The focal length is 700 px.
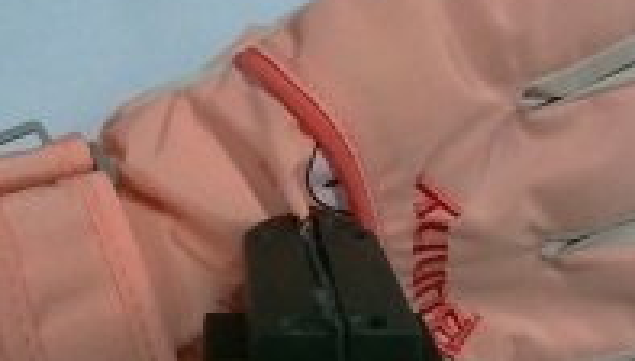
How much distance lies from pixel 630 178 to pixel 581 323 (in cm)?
3.1

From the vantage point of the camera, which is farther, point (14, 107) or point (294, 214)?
point (14, 107)

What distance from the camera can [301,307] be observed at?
0.277 ft

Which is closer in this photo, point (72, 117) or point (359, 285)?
point (359, 285)

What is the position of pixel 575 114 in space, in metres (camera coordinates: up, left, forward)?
(0.013, -0.050, 0.146)

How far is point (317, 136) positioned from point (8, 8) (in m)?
0.162

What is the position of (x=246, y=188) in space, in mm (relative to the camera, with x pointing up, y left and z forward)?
(-2, 13, 125)

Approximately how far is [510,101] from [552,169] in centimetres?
1.5

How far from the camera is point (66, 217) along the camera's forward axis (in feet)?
0.337

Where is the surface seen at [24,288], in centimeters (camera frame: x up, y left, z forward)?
(-1.5, 4.1, 9.4)

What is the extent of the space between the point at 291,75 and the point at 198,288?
0.132 ft

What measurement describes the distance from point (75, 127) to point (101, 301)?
13.1 cm

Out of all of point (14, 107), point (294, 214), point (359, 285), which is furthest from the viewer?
point (14, 107)

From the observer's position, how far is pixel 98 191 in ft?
0.350

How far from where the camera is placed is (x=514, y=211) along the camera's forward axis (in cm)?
13.8

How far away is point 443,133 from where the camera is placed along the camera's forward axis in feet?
0.436

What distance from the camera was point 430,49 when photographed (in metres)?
0.133

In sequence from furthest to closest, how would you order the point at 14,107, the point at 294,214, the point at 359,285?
the point at 14,107 > the point at 294,214 > the point at 359,285

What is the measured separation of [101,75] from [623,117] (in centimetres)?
15.4

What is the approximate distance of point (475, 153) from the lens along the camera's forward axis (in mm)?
138

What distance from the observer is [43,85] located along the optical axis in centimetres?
22.1

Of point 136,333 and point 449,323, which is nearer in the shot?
point 136,333

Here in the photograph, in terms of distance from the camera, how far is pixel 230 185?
0.123 meters
